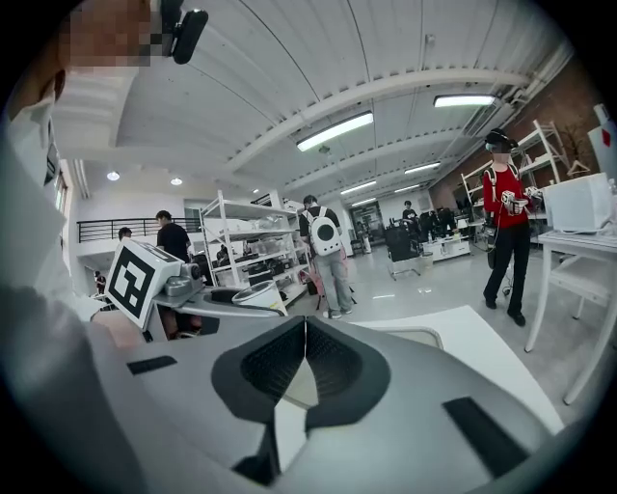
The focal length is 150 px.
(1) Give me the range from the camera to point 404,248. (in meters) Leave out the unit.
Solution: 2.413
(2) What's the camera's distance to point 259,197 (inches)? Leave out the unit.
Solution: 270.5
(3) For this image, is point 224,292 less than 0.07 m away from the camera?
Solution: no
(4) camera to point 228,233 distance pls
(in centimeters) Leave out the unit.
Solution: 169.0
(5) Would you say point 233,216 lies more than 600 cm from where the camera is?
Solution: no
